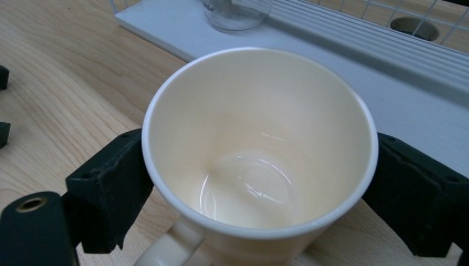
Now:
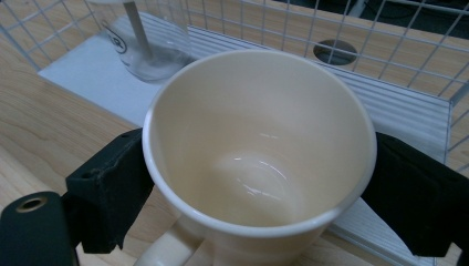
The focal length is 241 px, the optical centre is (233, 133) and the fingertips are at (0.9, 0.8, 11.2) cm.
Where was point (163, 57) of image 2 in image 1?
[240, 12]
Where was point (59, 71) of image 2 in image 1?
[135, 15]
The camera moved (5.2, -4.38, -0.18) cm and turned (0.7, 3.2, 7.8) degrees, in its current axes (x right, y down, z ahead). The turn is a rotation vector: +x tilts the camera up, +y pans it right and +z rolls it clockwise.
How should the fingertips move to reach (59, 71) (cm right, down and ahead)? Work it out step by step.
Same point in image 1: (135, 15)
Lens distortion: small
With the camera's turn undone = (135, 15) rotated by (-0.7, -3.2, -7.8) degrees = (104, 31)
Shift in x = 104 - 59 = 45 px
Pixels from centre = 104 - 233 = -129 px
Depth = (focal length * move right - pixels from centre * move ahead) / shift = (241 * 5.2 - (-129) * (-0.18)) / 45 = (1253.2 - 23.22) / 45 = 1229.98 / 45 = 27.3 cm
Right of the camera: about -20.0 cm
Down from the camera: about -7.1 cm
Offset = (right, down, depth) - fingertips = (-20.0, -7.1, 27.3) - (0.9, 0.8, 11.2) = (-20.9, -7.9, 16.1) cm
Between the fingers? no
